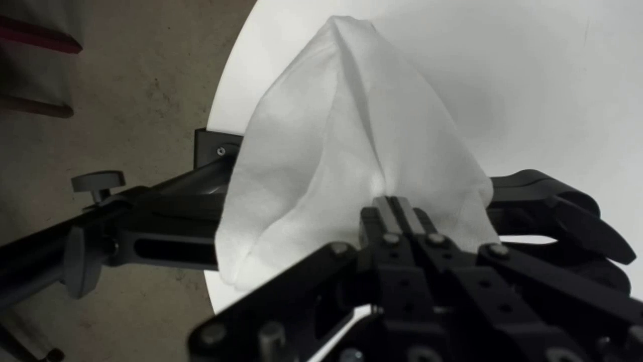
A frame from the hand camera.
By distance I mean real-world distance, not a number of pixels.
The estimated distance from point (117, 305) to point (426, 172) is 1594mm.
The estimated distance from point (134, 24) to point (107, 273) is 911mm.
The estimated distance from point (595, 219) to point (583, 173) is 266mm.
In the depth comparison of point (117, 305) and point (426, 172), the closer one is point (426, 172).
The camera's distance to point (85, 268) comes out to 168mm.
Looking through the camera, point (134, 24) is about 1182mm away.
